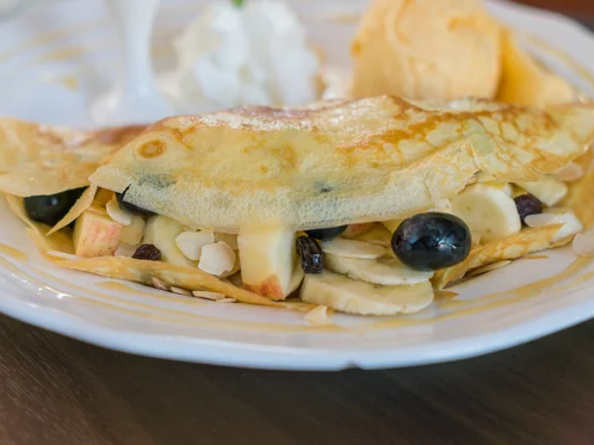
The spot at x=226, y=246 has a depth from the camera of 308 millimetres.
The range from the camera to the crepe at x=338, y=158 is 314 millimetres.
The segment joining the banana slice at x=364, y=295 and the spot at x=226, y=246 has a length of 42 millimetres.
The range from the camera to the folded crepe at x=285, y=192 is 304 millimetres.
